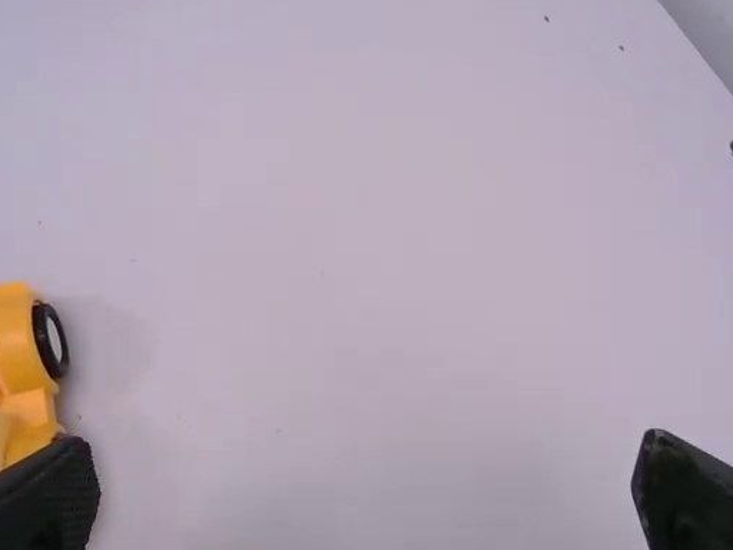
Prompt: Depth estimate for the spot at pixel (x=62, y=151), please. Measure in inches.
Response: 9.5 in.

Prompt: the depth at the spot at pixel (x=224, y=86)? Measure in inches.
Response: 10.7 in.

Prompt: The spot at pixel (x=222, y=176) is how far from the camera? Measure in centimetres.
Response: 25.0 cm.

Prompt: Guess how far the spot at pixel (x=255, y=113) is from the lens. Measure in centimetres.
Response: 26.7 cm.

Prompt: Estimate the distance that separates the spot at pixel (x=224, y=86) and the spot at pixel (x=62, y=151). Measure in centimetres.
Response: 8.0 cm.

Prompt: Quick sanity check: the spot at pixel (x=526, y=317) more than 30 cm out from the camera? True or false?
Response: False.

